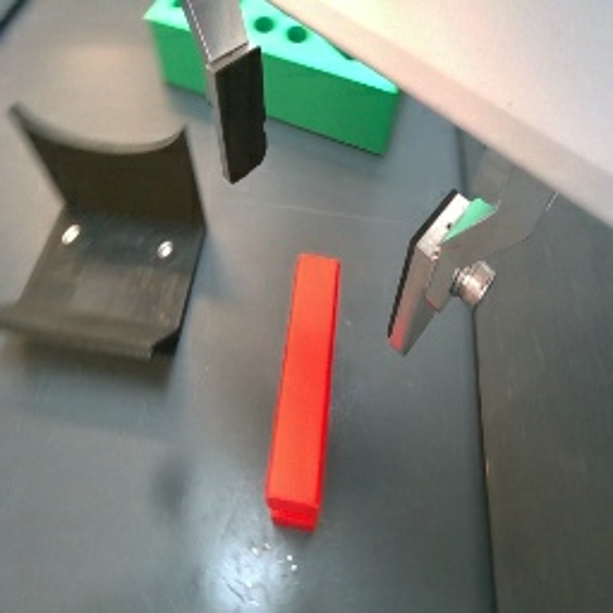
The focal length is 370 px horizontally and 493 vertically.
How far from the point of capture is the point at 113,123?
35.1cm

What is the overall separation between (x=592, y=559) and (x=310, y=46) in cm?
31.7

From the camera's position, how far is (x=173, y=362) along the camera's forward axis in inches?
10.03

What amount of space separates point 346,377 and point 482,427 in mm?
90

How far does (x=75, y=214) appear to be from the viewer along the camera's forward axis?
29.7 centimetres

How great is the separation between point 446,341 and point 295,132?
0.195m

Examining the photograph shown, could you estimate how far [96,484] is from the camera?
22.3cm

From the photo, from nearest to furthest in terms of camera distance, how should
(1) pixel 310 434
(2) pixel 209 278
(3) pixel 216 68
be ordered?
1. (3) pixel 216 68
2. (1) pixel 310 434
3. (2) pixel 209 278

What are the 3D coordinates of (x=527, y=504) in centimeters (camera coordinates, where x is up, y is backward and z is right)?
(-7.9, -19.7, 12.2)

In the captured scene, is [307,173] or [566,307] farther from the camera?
[307,173]

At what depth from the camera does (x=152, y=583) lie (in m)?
0.203

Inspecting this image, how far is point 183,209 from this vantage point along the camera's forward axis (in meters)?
0.284

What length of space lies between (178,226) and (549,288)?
0.260 meters

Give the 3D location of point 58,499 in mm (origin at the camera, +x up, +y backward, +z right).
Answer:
(-86, -220, -143)

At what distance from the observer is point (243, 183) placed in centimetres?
32.1

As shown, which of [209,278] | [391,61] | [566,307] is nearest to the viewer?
[391,61]

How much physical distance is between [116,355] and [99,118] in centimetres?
19.8

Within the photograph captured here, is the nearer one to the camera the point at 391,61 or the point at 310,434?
the point at 391,61

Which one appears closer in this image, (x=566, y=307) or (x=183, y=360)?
(x=566, y=307)

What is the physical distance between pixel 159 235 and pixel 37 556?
0.564 feet

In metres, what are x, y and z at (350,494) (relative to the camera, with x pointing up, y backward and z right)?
(-0.084, -0.222, 0.031)

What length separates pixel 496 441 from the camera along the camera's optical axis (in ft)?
0.724

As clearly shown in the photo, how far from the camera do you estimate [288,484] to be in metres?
0.163
